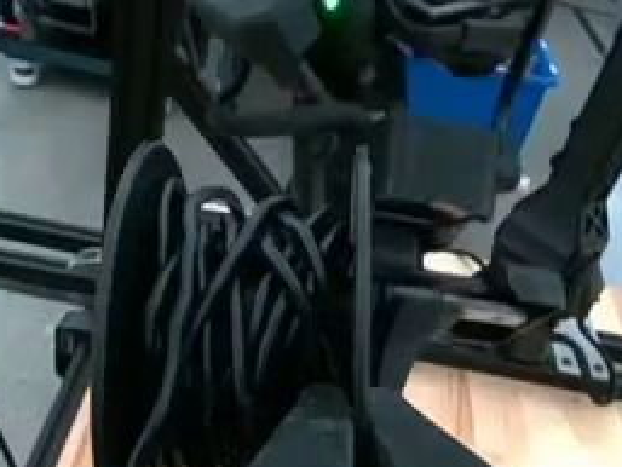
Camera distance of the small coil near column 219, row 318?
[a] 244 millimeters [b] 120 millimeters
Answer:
[b] 120 millimeters
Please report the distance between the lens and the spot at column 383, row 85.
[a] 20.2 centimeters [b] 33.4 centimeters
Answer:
[b] 33.4 centimeters
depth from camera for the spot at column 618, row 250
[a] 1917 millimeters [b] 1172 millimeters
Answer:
[a] 1917 millimeters
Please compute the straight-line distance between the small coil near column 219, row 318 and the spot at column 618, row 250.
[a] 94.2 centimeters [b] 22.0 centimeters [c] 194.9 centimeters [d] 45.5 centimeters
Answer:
[c] 194.9 centimeters
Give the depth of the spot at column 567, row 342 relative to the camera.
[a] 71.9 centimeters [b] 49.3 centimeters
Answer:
[a] 71.9 centimeters
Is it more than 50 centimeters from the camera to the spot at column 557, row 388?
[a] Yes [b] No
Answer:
[a] Yes
